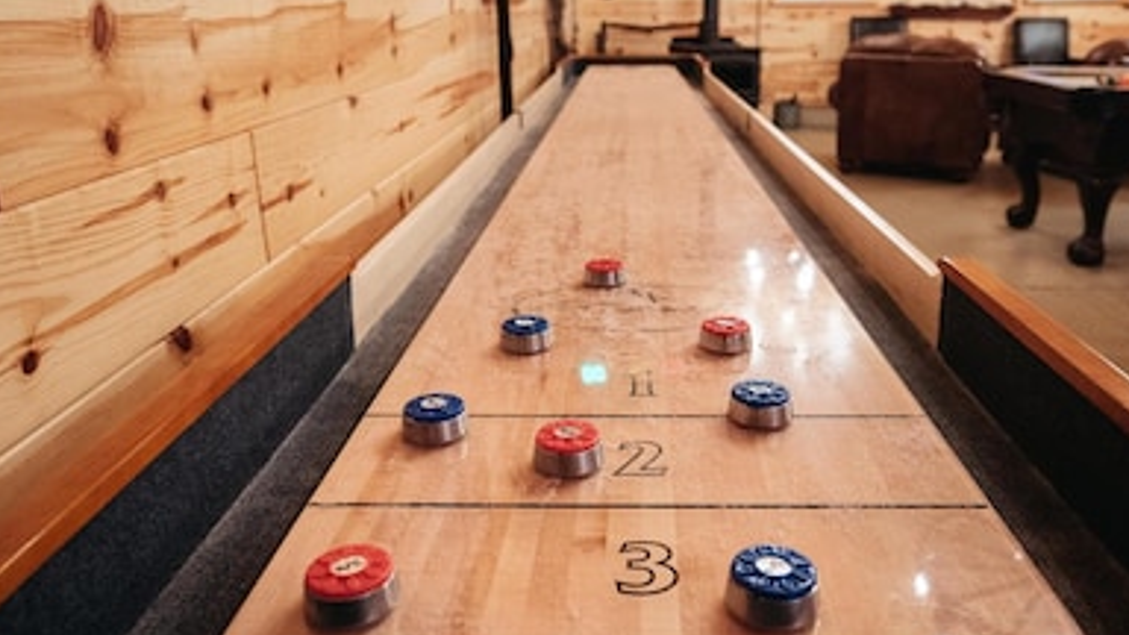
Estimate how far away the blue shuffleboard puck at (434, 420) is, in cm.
90.2
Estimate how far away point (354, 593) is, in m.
0.652
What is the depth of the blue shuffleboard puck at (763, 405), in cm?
93.1
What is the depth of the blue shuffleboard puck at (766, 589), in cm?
64.9
